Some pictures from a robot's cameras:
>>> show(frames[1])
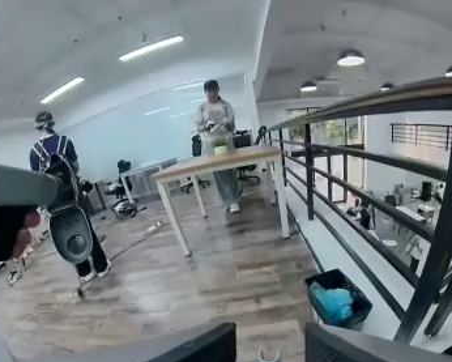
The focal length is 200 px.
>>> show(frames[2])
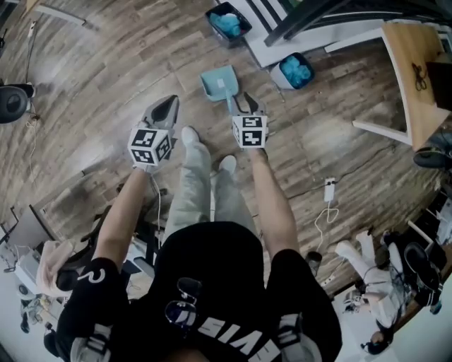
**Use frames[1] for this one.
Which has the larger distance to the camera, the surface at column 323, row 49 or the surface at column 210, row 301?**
I'd go with the surface at column 323, row 49.

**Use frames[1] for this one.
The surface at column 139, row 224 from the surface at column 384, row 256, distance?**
The distance is about 3.16 m.

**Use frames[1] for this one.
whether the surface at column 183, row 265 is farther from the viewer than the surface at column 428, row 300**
Yep.

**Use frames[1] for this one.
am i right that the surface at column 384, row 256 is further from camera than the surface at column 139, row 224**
Nope.

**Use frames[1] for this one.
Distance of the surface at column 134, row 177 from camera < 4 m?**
Nope.

